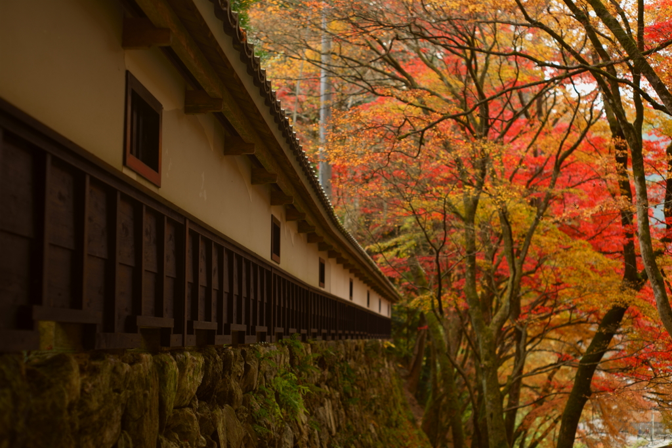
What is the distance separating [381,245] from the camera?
99.9 feet

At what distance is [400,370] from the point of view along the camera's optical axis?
44969 mm

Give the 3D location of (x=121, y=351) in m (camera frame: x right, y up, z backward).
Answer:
(-1.86, -1.11, -5.52)

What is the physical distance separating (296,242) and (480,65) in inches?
562

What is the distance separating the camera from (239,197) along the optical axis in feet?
32.9

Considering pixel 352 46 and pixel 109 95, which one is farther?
pixel 352 46

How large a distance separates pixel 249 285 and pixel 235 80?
391cm

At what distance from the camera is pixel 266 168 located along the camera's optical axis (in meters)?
10.4

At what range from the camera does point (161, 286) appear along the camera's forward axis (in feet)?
21.1

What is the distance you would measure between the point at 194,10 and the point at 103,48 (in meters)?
0.88

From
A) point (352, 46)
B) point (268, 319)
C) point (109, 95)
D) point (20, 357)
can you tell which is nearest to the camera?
point (20, 357)

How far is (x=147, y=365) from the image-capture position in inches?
222

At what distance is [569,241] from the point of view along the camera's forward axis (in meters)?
21.8

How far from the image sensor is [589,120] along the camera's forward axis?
61.1 feet

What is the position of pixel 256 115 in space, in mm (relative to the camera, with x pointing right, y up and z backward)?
(-1069, 1461, -8516)

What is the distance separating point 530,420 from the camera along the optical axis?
2609 cm

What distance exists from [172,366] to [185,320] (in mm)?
833

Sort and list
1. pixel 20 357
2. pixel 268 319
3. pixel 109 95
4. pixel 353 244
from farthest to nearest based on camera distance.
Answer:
pixel 353 244
pixel 268 319
pixel 109 95
pixel 20 357

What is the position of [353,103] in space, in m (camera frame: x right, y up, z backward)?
(1.01, 6.99, -36.94)

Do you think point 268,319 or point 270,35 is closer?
point 268,319

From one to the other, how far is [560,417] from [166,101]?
73.0 ft

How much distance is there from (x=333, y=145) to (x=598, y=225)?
35.0ft

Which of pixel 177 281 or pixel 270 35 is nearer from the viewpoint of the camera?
pixel 177 281
